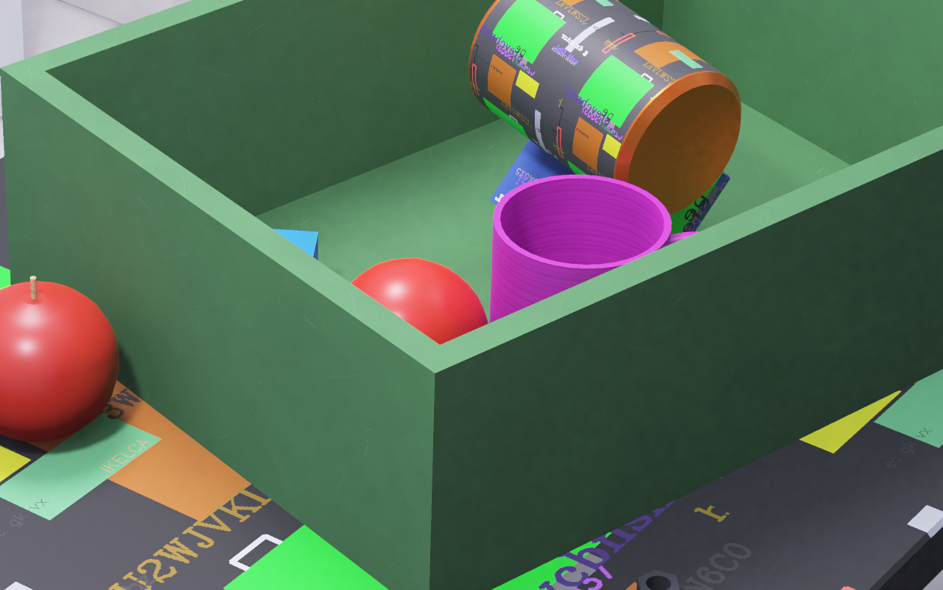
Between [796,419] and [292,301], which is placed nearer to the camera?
[292,301]

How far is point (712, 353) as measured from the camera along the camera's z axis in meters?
1.519

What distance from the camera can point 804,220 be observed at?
152.0 cm

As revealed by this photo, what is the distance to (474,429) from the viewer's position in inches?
56.62

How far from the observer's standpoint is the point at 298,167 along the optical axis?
1728 mm

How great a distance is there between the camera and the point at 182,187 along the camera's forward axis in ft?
4.981

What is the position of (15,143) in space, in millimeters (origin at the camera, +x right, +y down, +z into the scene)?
(-200, -67, 1610)

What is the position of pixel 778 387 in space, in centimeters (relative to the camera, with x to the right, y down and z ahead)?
(13.1, 3.9, 156.0)

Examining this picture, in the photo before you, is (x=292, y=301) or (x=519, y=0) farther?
(x=519, y=0)

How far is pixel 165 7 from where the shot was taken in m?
3.089

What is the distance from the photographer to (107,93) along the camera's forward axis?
1627 millimetres

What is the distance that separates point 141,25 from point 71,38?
58.79 inches

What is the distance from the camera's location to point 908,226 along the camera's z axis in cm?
157.0

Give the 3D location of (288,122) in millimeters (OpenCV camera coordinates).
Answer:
(-86, -81, 1710)

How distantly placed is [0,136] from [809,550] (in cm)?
156.2

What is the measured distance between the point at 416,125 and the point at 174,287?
25.8cm

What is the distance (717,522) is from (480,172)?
0.293 metres

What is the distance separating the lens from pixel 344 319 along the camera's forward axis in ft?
4.744

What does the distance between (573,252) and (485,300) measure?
0.079 metres

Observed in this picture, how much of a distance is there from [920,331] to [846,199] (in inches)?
4.12

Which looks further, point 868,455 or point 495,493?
point 868,455
